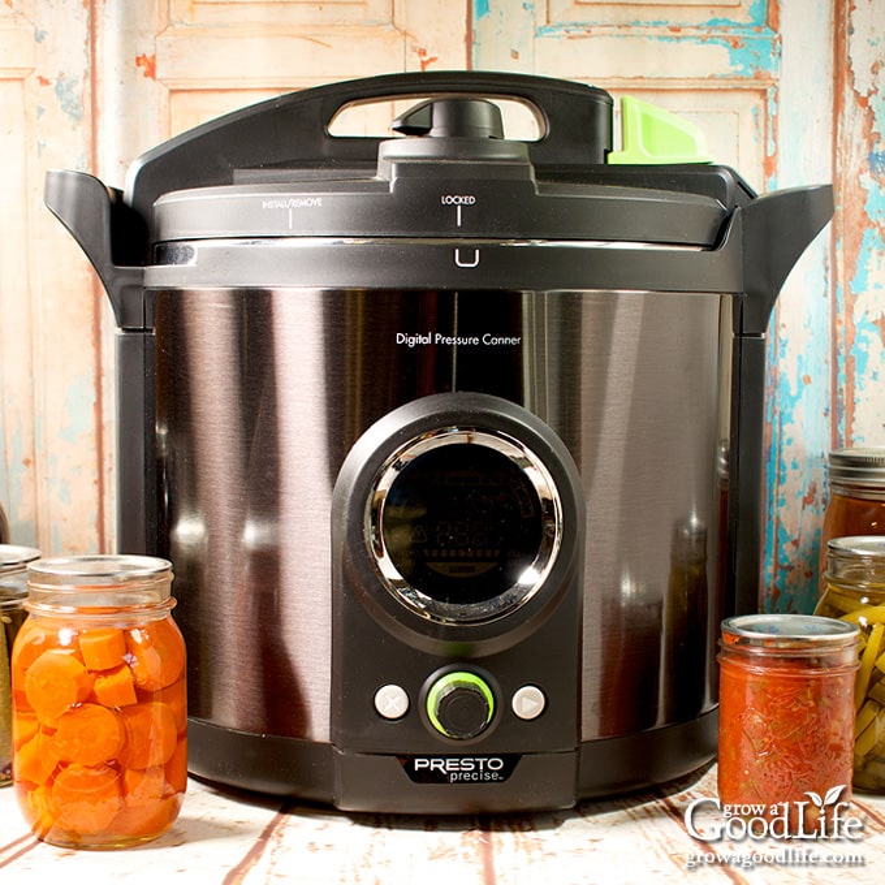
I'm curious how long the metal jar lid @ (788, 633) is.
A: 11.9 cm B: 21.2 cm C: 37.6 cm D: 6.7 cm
D
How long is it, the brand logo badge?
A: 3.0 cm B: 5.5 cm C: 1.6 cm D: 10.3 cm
B
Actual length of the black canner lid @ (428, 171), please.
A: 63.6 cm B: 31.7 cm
B
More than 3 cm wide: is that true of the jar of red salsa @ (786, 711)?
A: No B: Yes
B
